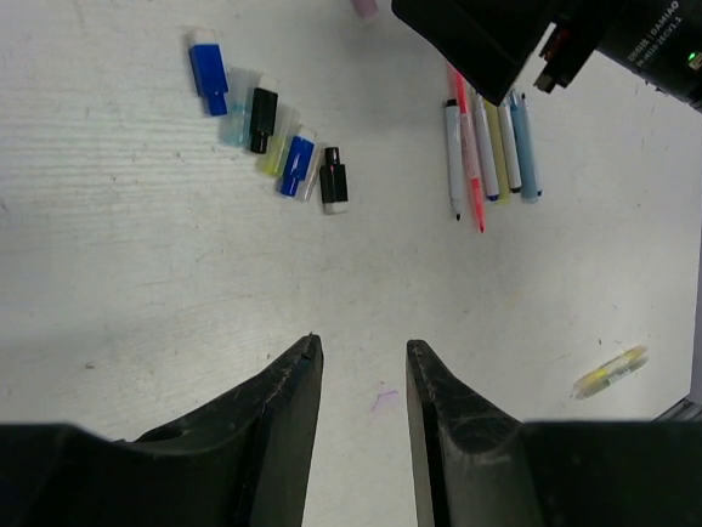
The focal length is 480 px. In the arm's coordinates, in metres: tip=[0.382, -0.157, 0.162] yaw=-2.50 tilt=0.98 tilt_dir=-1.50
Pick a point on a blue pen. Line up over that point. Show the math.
Blue pen: at (530, 191)
Where the gripper would land: (204, 302)
Gap right in the image: about 0.275 m
Gap up in the image: about 0.078 m
Image right, in the arm's axes = (cos(yaw), sin(yaw)) = (cos(-2.50), sin(-2.50)) = (-0.801, -0.598)
Image up, in the arm's axes = (-sin(yaw), cos(yaw)) = (0.598, -0.801)
Move = gap right * image right + gap up * image up = 0.275 * (-0.801, -0.598) + 0.078 * (0.598, -0.801) = (-0.174, -0.227) m
Goal = tip + move = (0.382, -0.157) + (-0.174, -0.227) = (0.208, -0.384) m
Distance to move = sqrt((-0.174)^2 + (-0.227)^2) = 0.286 m
Already lined up (within 0.02 m)? 0.286 >= 0.02, so no
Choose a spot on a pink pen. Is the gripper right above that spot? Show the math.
Pink pen: at (468, 130)
Where the gripper would land: (204, 302)
Gap right in the image: about 0.194 m
Gap up in the image: about 0.117 m
Image right, in the arm's axes = (cos(yaw), sin(yaw)) = (cos(-2.50), sin(-2.50)) = (-0.801, -0.598)
Image up, in the arm's axes = (-sin(yaw), cos(yaw)) = (0.598, -0.801)
Move = gap right * image right + gap up * image up = 0.194 * (-0.801, -0.598) + 0.117 * (0.598, -0.801) = (-0.085, -0.210) m
Goal = tip + move = (0.382, -0.157) + (-0.085, -0.210) = (0.297, -0.367) m
Distance to move = sqrt((-0.085)^2 + (-0.210)^2) = 0.227 m
Lined up (within 0.02 m)? 0.227 >= 0.02, so no
